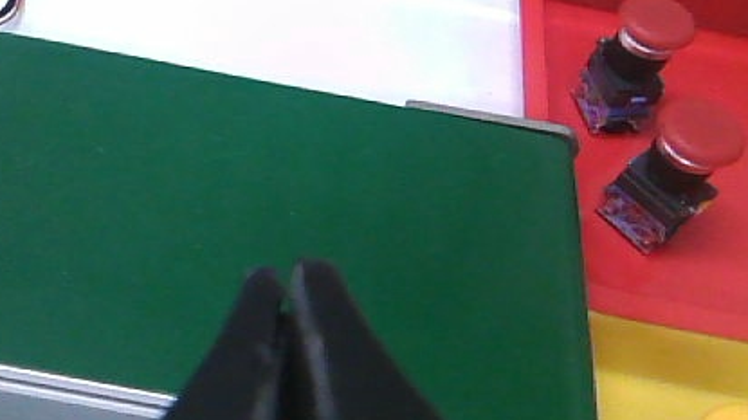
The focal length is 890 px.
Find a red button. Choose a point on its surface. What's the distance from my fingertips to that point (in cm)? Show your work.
Where the fingertips would meet: pixel (307, 336), depth: about 11.7 cm
Red button: pixel (656, 22), depth: about 43.5 cm
Ahead = object depth - fingertip depth = 43.5 - 11.7 = 31.8 cm
Right of the fingertips: about 17.9 cm
Down from the fingertips: about -6.6 cm
Distance = sqrt(ahead^2 + right^2 + down^2) = sqrt(31.8^2 + 17.9^2 + (-6.6)^2) = 37.1 cm
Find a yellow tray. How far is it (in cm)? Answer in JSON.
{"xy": [660, 375], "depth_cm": 39.1}
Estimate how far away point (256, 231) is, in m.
0.346
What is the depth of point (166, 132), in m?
0.371
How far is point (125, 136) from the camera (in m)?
0.368
